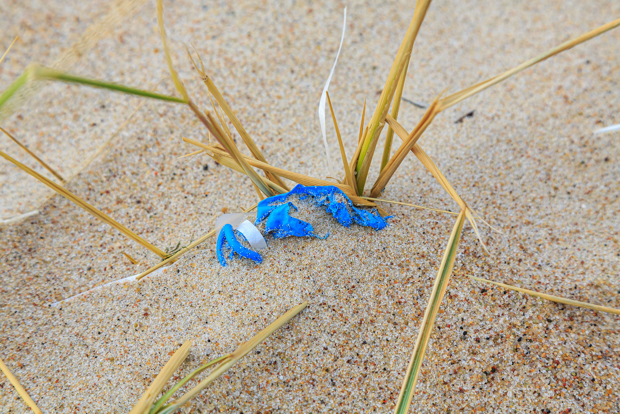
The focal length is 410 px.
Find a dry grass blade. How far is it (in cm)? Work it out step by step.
Location: (281, 172)
Edges: (186, 140), (376, 205)
Apparent size = √((376 - 186)² + (205 - 140)²) = 201 px
Actual size ≈ 9.3 cm
Distance = focal length × actual size / apparent size = 410 × 9.3 / 201 = 19.0 cm
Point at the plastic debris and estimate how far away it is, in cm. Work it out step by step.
Location: (289, 223)
Edges: (217, 237), (375, 209)
Apparent size = √((375 - 217)² + (237 - 209)²) = 160 px
Actual size ≈ 7.6 cm
Distance = focal length × actual size / apparent size = 410 × 7.6 / 160 = 19.5 cm
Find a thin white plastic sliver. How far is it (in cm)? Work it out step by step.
Location: (325, 97)
Edges: (330, 174), (345, 6)
Apparent size = √((345 - 330)² + (174 - 6)²) = 169 px
Actual size ≈ 8.3 cm
Distance = focal length × actual size / apparent size = 410 × 8.3 / 169 = 20.1 cm
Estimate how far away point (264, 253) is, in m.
0.196
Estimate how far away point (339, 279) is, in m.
0.190
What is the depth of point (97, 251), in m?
0.236
